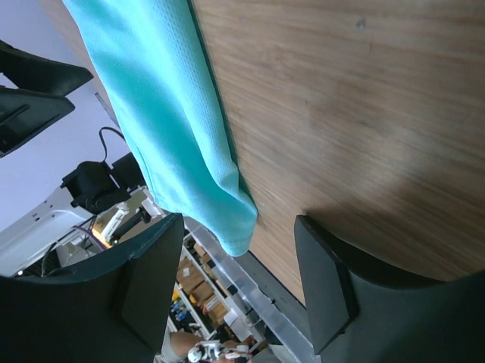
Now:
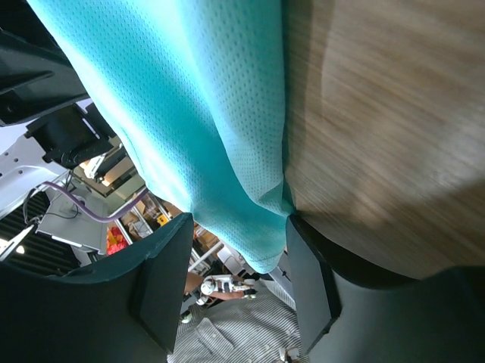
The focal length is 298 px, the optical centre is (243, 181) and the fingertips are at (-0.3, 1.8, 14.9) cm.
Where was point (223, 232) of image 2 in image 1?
[202, 215]
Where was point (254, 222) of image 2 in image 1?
[225, 210]
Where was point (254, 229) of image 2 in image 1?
[225, 216]
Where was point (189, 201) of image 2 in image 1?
[182, 198]
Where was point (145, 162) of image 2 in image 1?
[154, 177]
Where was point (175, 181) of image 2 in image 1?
[173, 184]
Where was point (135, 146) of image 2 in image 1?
[146, 163]
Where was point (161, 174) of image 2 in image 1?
[163, 184]
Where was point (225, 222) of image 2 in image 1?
[203, 207]
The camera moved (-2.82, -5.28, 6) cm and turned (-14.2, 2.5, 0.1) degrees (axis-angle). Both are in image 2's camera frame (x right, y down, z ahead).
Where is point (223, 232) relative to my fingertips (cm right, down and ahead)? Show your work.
Same point in image 1: (202, 215)
Lens distortion: small
With the camera's turn undone = (202, 215) rotated by (14.2, -2.5, -0.1) degrees = (188, 141)
Shift in y = 141 - 232 = -91 px
Pixels from centre = 141 - 181 = -40 px
Depth = (focal length * move down - pixels from centre * move ahead) / shift = (298 * (-5.28) - (-40) * 6) / (-91) = (-1573.44 - (-240)) / (-91) = -1333.44 / (-91) = 14.7 cm
Right of the camera = (x - centre x) * depth / focal length = (223 - 243) * 14.7 / 298 = -1.0 cm
Down from the camera = (y - centre y) * depth / focal length = (232 - 181) * 14.7 / 298 = 2.5 cm
Offset = (right, down, depth) - fingertips = (-1.0, 2.5, 14.7) - (-0.3, 1.8, 14.9) = (-0.7, 0.7, -0.2) cm
Would the fingertips close on that exact spot? yes
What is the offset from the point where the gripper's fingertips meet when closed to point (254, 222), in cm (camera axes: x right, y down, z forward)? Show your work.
Same point in image 1: (225, 210)
Lens distortion: small
With the camera's turn undone = (225, 210) rotated by (14.2, -2.5, -0.1) degrees = (212, 136)
Shift in y = 136 - 222 = -86 px
Pixels from centre = 136 - 181 = -45 px
Depth = (focal length * move down - pixels from centre * move ahead) / shift = (298 * (-5.28) - (-45) * 6) / (-86) = (-1573.44 - (-270)) / (-86) = -1303.44 / (-86) = 15.2 cm
Right of the camera = (x - centre x) * depth / focal length = (254 - 243) * 15.2 / 298 = 0.6 cm
Down from the camera = (y - centre y) * depth / focal length = (222 - 181) * 15.2 / 298 = 2.1 cm
Offset = (right, down, depth) - fingertips = (0.6, 2.1, 15.2) - (-0.3, 1.8, 14.9) = (0.9, 0.3, 0.3) cm
Would the fingertips close on that exact spot? yes
